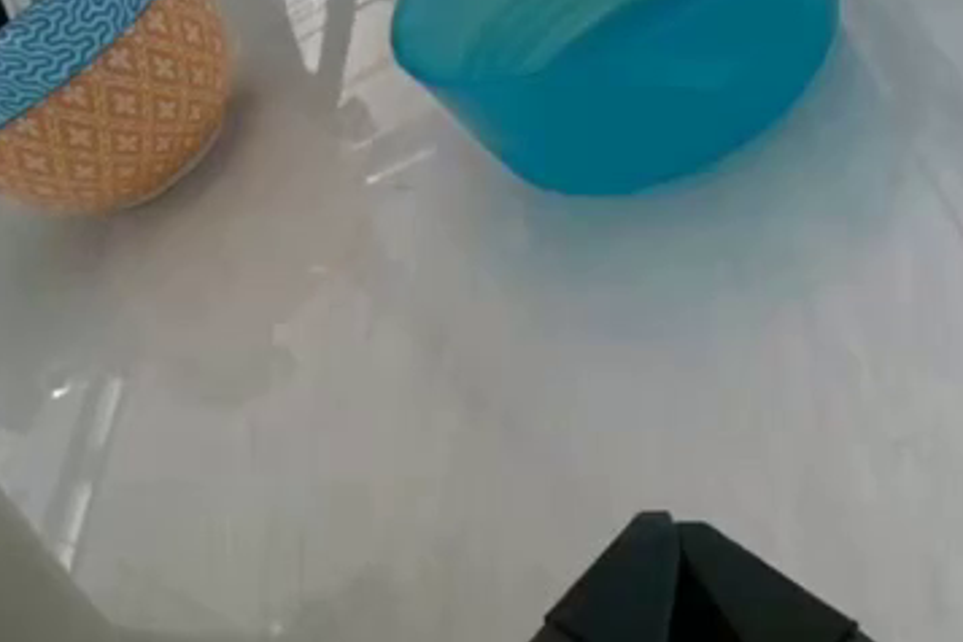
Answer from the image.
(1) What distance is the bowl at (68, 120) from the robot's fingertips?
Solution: 281 millimetres
